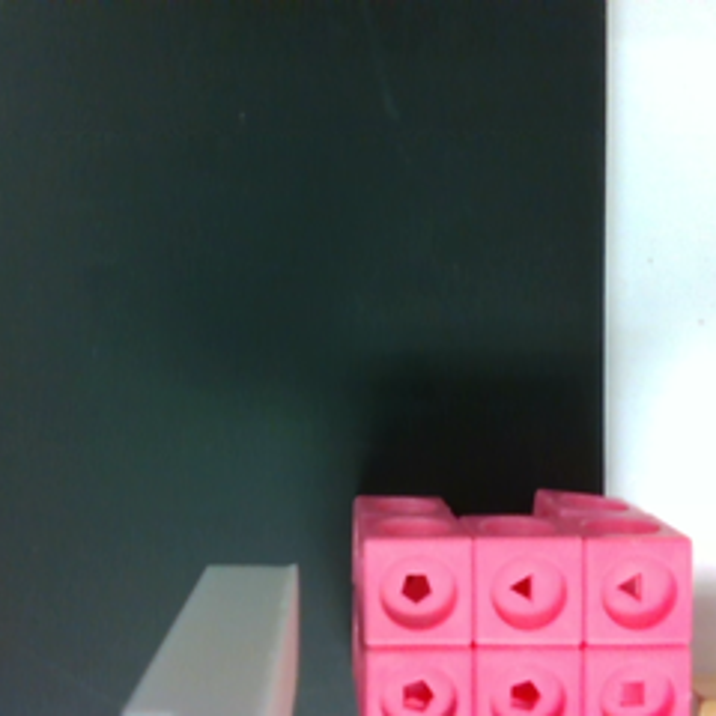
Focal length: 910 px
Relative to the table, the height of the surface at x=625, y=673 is 3.9 centimeters.
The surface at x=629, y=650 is 3.9 centimeters above the table.
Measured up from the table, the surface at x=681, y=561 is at 4.0 centimeters.
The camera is 20.0 centimeters above the table.
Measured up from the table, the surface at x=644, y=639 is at 4.0 centimeters.
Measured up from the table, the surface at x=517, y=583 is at 3.9 centimeters.
